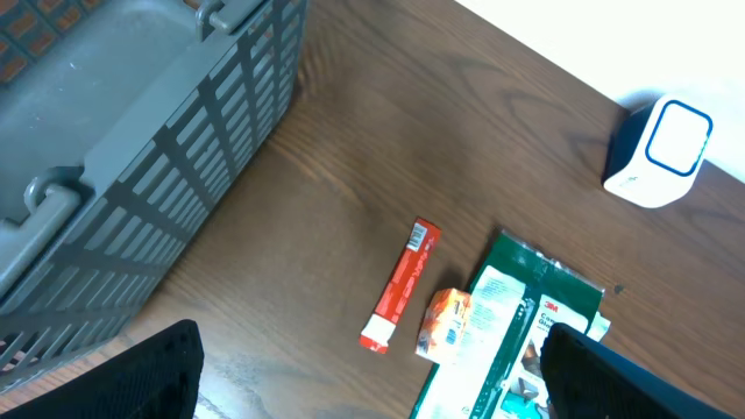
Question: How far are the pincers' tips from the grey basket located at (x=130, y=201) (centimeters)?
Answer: 18.7 cm

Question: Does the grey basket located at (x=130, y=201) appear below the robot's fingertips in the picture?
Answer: no

